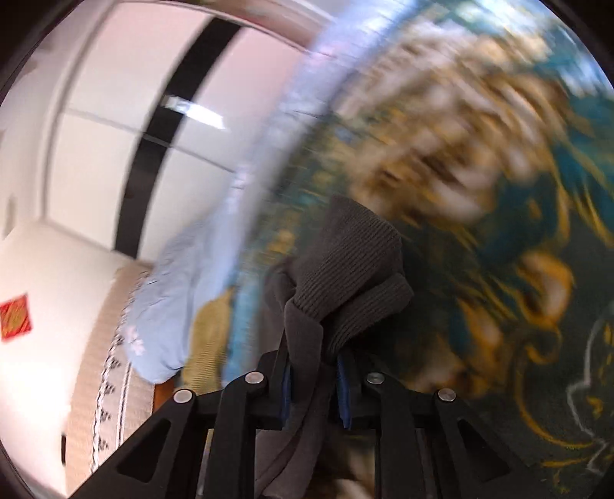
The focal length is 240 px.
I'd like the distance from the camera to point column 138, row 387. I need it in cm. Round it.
85 centimeters
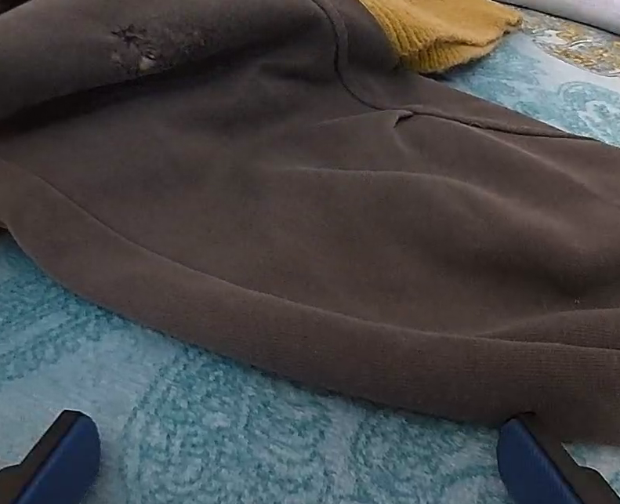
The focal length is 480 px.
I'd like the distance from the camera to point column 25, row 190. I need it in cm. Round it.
14 centimeters
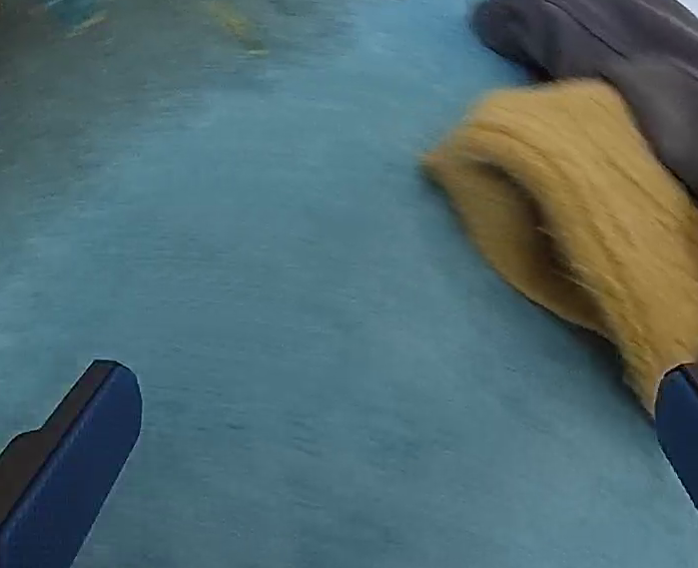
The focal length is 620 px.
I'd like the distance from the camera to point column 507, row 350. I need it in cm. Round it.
25 centimeters
